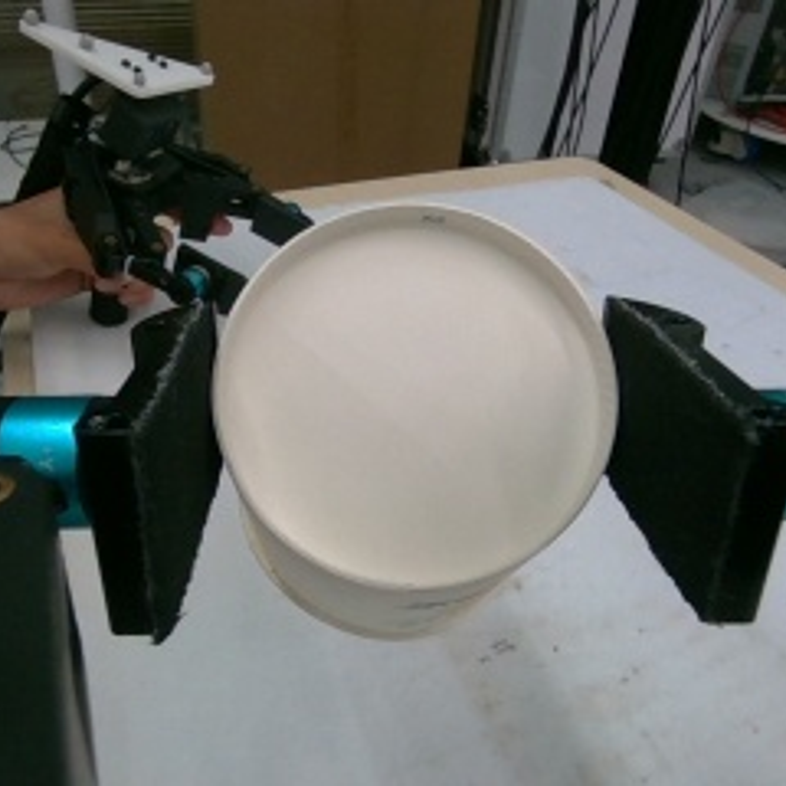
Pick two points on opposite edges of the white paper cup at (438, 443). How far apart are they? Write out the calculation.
True size ≈ 5.4 cm
Opposite edges: (285, 251), (528, 555)
Size in the image = √((528 - 285)² + (555 - 251)²) = 389 px
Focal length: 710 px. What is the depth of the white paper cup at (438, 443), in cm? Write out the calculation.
Depth = focal length · true size / size in the image = 710 · 5.4 / 389 = 9.9 cm
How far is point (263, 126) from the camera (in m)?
1.853
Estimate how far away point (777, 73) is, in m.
2.844
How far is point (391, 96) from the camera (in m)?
1.991
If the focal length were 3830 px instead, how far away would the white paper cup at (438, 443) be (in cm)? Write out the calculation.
Depth = focal length · true size / size in the image = 3830 · 5.4 / 389 = 53.2 cm
